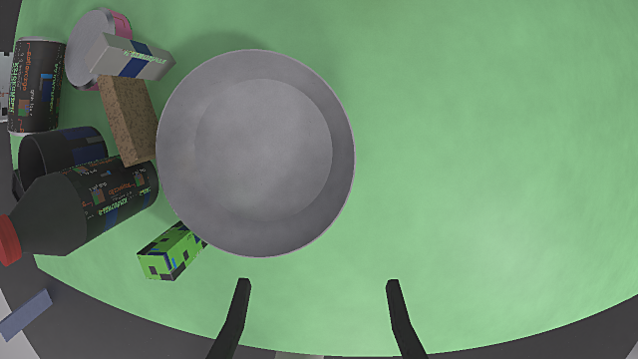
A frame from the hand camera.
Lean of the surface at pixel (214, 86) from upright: 31°
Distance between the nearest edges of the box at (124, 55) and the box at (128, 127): 1.3 cm
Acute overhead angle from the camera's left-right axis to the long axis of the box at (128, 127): 67°
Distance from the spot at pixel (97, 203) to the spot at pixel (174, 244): 6.7 cm
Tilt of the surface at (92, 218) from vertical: 0°
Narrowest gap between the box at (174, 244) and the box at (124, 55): 13.1 cm
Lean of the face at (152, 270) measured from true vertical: 90°
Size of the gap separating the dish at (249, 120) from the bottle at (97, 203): 3.4 cm
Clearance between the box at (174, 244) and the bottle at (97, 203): 3.6 cm
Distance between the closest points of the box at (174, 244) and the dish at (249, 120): 0.4 cm
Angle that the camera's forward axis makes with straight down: 14°
